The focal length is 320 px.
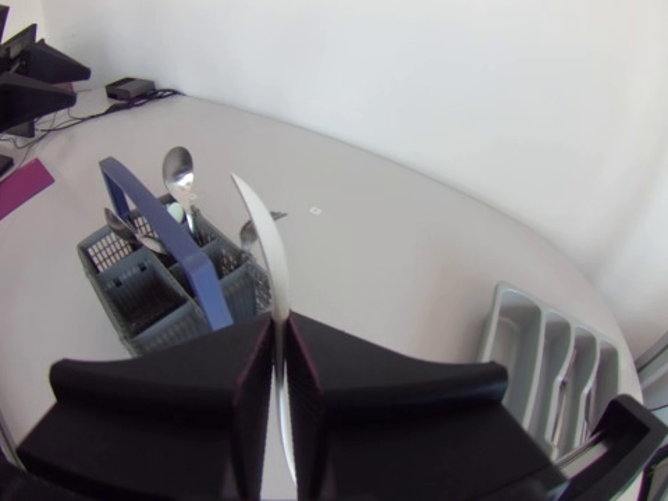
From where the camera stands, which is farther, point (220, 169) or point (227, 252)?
point (220, 169)

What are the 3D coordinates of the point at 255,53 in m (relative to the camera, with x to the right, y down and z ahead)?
(-0.195, -0.531, 0.714)

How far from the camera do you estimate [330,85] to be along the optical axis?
686 millimetres

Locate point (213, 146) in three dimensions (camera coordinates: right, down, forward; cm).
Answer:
(-28.2, -24.8, 68.5)

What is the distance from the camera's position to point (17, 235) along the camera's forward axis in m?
0.41

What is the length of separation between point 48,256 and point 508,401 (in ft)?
2.52

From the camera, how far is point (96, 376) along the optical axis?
0.04 m

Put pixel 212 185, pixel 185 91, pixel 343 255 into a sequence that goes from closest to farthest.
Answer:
pixel 343 255
pixel 212 185
pixel 185 91

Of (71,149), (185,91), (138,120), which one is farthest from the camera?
(185,91)

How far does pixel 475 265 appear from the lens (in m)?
0.52

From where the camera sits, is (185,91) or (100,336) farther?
(185,91)

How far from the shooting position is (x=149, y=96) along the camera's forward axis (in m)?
0.90

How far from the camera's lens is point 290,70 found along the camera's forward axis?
2.314ft

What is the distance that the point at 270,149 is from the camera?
27.46 inches

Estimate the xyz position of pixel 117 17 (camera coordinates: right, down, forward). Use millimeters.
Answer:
(-884, -1010, 835)

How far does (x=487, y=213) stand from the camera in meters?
0.63

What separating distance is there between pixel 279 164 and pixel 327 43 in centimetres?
31.3

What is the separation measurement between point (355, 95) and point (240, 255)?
0.53m

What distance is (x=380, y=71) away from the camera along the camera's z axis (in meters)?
0.60

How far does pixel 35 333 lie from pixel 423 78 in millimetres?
838

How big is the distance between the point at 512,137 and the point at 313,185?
1.406 feet

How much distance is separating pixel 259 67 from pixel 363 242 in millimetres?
586

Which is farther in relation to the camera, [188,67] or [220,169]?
[188,67]
